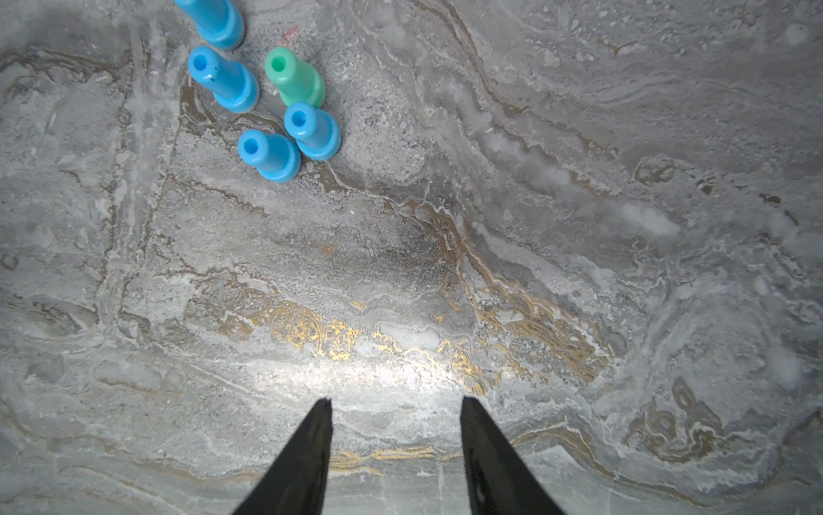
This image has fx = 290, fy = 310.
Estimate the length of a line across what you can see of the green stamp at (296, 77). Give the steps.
True size ≈ 2.4 cm
Edge pixels: (278, 89), (314, 67)
Size in the image = √((314 − 278)² + (89 − 67)²) = 42 px
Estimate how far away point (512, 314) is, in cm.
18.0
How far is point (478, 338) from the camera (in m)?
0.183
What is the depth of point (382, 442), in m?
0.194
